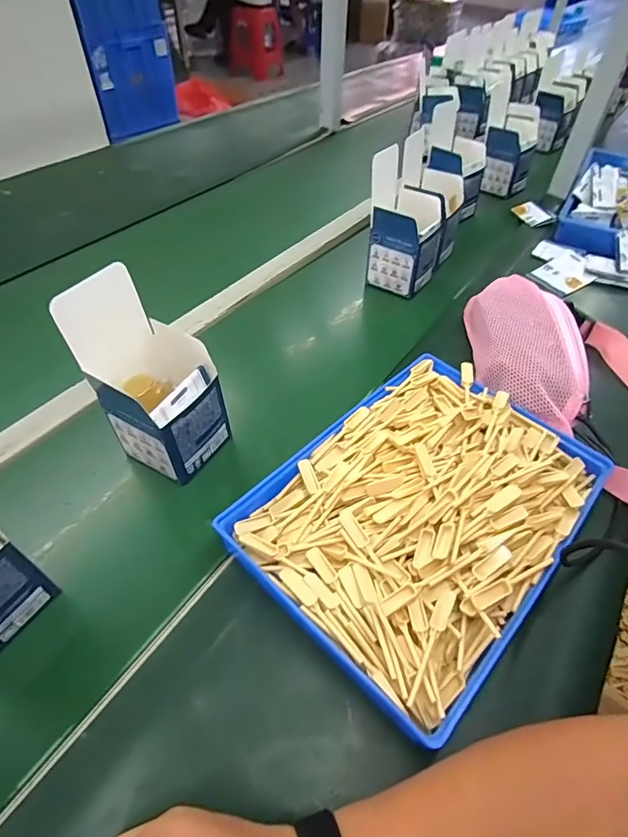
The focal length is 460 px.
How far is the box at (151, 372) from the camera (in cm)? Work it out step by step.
Endpoints: (91, 275), (198, 472)
Physical span ≈ 21.3 cm
Apparent span = sqrt((198 - 91)^2 + (472 - 275)^2) = 224 px
Distance from the camera = focal length * physical span / apparent span = 460 * 21.3 / 224 = 43.7 cm
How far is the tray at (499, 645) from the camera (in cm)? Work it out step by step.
Endpoints: (588, 446), (403, 734)
Physical span ≈ 32.1 cm
Apparent span = sqrt((588 - 403)^2 + (734 - 446)^2) = 342 px
Distance from the camera = focal length * physical span / apparent span = 460 * 32.1 / 342 = 43.2 cm
